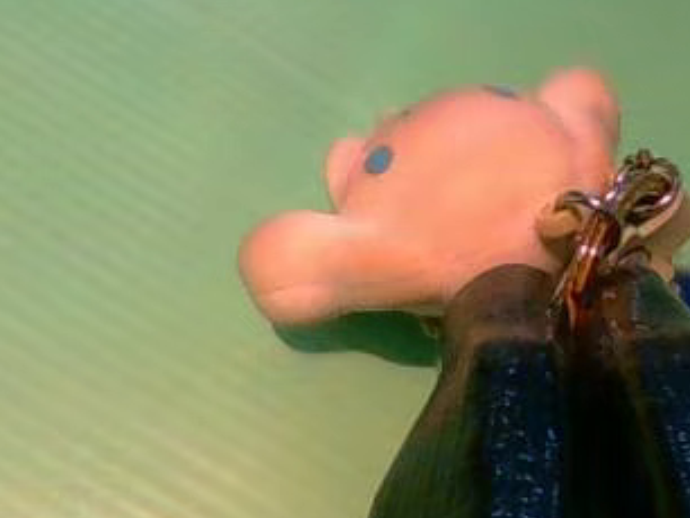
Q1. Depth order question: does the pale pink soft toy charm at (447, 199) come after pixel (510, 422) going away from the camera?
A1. Yes.

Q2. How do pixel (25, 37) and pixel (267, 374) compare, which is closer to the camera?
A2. Pixel (267, 374).

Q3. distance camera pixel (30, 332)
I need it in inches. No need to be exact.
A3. 5 inches.

